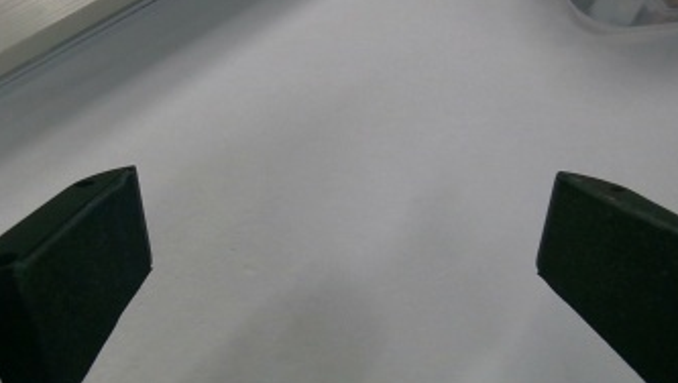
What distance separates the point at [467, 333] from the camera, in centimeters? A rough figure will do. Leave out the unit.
14
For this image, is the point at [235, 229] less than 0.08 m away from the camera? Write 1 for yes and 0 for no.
0
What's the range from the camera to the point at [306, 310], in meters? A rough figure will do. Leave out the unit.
0.14
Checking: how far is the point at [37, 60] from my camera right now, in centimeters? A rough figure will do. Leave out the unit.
19
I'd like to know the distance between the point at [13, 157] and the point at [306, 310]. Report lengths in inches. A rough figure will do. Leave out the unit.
5
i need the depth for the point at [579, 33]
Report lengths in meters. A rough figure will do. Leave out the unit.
0.21
